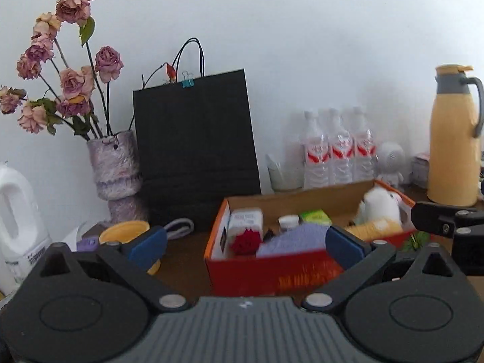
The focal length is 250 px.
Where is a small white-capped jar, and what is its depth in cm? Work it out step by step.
Position in the image: (288, 221)
Edge pixels: (279, 225), (299, 220)
Apparent size = sqrt((299 - 279)^2 + (225 - 220)^2) = 21 px
True size: about 4.1 cm
Distance from the camera = focal length * true size / apparent size = 250 * 4.1 / 21 = 48.8 cm
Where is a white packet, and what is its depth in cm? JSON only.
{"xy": [245, 218], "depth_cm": 47.1}
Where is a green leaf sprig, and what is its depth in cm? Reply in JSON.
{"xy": [416, 240], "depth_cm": 28.3}
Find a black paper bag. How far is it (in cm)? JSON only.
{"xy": [194, 150], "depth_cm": 51.1}
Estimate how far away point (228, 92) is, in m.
0.48
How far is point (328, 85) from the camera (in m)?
0.58
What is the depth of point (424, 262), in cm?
6.8
